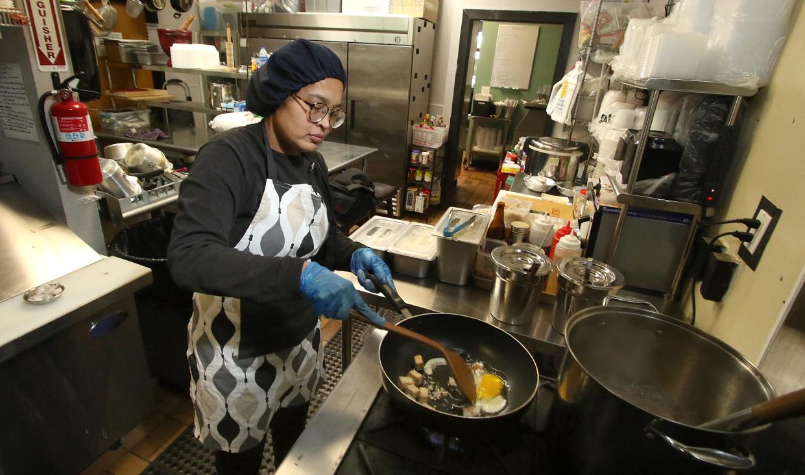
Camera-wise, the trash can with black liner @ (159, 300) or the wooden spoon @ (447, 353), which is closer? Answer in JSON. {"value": "wooden spoon"}
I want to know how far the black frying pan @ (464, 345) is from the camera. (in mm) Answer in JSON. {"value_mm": 1066}
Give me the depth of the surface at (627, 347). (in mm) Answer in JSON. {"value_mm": 913}
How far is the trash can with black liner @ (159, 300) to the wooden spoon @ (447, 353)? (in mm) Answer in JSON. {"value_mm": 1113}
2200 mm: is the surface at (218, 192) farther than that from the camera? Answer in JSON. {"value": false}
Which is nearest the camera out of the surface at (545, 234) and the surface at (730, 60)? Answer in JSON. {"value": "surface at (730, 60)"}
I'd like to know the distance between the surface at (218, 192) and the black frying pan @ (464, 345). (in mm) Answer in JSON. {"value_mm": 587}
